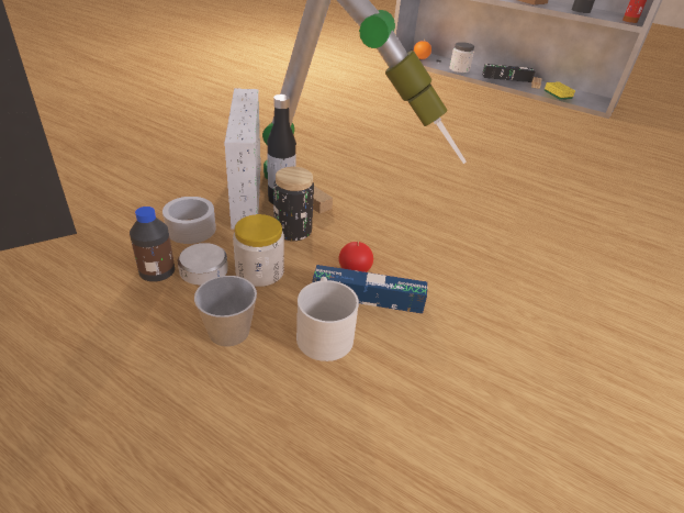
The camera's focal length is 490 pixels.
Q1. which one is more distant the surface at (47, 163) or the box near (243, 155)
A1. the box near (243, 155)

Q2. Taking the surface at (255, 296) as the closer one, how much farther is the surface at (41, 90)?
A2. 74.2 centimeters

Q3. I'd like the distance from the camera to the cup near (226, 302).
A3. 78.0 centimeters

Q4. distance camera the jar near (294, 202)
A4. 91.2 centimeters

